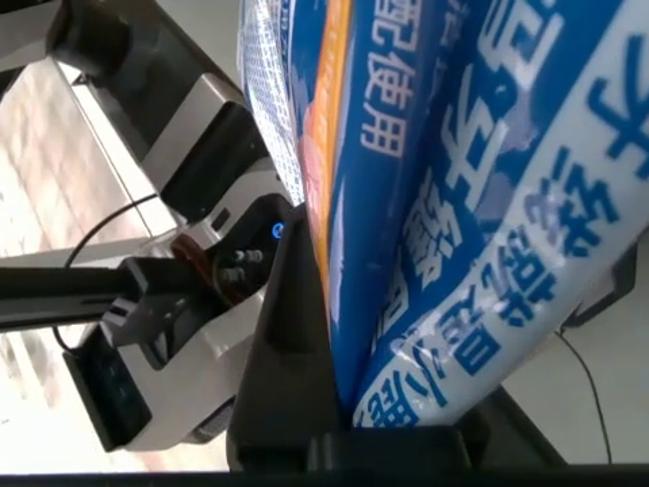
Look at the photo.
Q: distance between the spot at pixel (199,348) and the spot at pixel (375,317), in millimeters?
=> About 410 mm.
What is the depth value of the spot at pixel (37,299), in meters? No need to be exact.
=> About 0.30 m.
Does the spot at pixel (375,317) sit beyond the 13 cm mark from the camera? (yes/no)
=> No.
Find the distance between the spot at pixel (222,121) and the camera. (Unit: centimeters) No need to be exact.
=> About 52 cm.
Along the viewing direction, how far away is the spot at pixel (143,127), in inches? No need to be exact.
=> About 23 in.
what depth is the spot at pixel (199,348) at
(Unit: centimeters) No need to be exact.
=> About 44 cm.
